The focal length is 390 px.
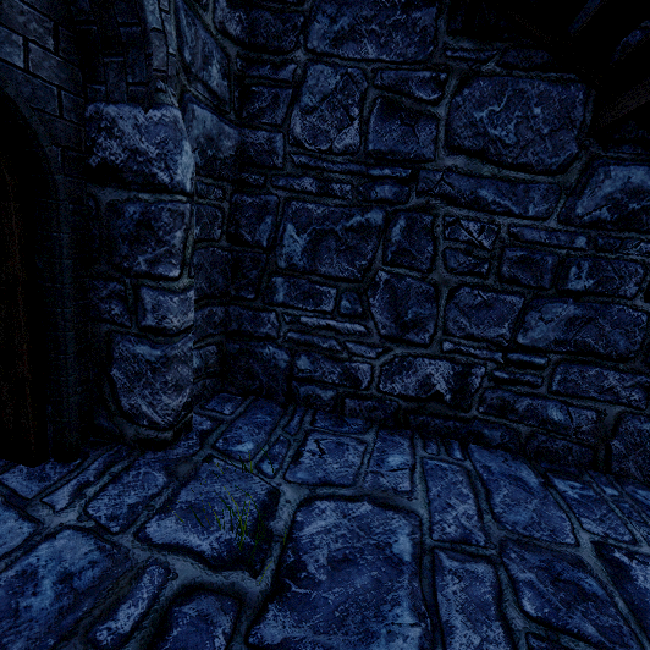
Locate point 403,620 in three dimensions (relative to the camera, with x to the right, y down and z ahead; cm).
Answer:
(46, 175, 224)

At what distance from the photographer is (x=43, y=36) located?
2.55m

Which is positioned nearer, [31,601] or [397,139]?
[31,601]

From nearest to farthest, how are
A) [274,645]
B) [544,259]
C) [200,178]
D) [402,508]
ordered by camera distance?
[274,645] → [402,508] → [200,178] → [544,259]

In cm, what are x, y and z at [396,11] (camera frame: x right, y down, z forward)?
(65, -292, 390)

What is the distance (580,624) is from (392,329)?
287 centimetres

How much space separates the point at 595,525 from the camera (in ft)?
11.2

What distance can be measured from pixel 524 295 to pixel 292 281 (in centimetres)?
248

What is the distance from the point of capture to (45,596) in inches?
79.1

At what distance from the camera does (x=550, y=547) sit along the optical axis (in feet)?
10.0

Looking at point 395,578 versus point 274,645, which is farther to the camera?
point 395,578

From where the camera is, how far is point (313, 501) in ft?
10.3

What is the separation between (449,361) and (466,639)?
106 inches

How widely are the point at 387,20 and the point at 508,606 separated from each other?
494 cm

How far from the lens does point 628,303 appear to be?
4.01 metres

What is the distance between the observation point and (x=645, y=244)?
153 inches

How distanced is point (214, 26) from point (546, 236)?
3.67m

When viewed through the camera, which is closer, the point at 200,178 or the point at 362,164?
the point at 200,178

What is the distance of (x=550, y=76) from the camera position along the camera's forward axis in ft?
12.4

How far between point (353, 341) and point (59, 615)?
11.3 feet

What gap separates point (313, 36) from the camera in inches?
160

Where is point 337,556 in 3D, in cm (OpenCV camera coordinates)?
(8, 161, 262)

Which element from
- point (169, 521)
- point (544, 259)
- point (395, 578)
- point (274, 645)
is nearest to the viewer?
point (274, 645)
